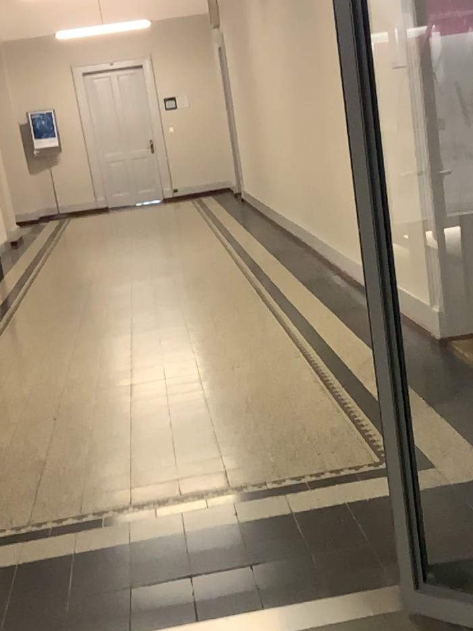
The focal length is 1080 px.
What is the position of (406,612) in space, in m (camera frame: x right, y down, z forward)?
(0.48, 0.84, 2.98)

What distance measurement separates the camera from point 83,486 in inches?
175

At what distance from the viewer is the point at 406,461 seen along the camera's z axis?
3.11m

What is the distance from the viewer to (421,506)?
3.64 metres

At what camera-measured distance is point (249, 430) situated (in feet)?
15.7

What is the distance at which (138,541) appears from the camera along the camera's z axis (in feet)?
12.5

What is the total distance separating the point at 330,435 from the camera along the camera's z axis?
4.62 m

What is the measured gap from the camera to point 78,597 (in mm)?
3431

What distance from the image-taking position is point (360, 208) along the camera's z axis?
2830 millimetres

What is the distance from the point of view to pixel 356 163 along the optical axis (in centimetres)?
282
